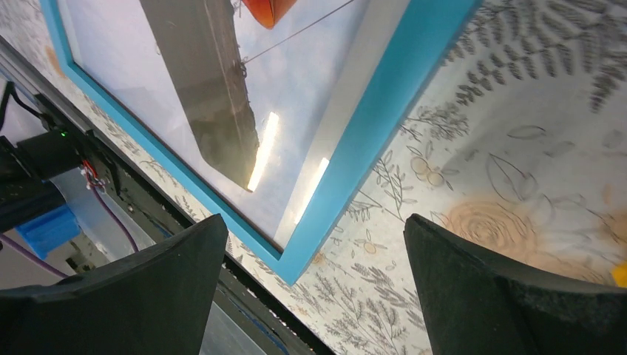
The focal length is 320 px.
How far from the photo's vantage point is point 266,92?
19.8cm

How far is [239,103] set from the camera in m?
0.214

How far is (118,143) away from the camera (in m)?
0.402

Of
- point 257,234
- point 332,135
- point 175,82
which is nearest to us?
point 332,135

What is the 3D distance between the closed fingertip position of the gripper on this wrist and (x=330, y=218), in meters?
0.063

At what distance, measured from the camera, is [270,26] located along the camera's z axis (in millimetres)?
166

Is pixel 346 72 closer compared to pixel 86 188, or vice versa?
pixel 346 72

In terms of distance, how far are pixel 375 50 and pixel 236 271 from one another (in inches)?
12.69

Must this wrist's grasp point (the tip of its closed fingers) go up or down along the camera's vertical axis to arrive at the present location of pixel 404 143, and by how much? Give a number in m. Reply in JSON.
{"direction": "up", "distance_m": 0.038}

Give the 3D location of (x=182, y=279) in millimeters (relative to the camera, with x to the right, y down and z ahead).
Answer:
(-43, 32, 102)

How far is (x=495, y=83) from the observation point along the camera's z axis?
12.6cm

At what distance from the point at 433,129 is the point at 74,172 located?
0.715 m

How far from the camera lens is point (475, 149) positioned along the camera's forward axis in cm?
14.3

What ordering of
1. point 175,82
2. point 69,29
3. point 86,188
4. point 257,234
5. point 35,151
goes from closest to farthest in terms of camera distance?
point 175,82
point 257,234
point 69,29
point 35,151
point 86,188

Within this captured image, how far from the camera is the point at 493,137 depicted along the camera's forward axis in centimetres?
13.6

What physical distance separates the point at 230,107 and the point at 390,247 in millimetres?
143

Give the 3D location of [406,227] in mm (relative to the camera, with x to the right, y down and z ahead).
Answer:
(42, 22, 150)

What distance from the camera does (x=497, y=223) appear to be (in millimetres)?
154

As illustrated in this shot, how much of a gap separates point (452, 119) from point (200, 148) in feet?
0.658

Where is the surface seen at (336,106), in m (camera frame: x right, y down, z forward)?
(0.011, -0.041, 0.176)

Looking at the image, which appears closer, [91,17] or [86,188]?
[91,17]

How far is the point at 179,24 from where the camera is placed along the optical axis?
0.205 metres

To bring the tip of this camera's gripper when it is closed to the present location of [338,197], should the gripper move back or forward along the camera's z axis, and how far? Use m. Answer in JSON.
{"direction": "forward", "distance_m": 0.050}

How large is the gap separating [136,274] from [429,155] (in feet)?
0.437

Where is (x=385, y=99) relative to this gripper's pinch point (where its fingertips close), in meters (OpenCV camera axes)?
(0.033, -0.057, 0.001)

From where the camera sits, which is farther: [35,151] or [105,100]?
[35,151]

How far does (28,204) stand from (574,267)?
3.389 ft
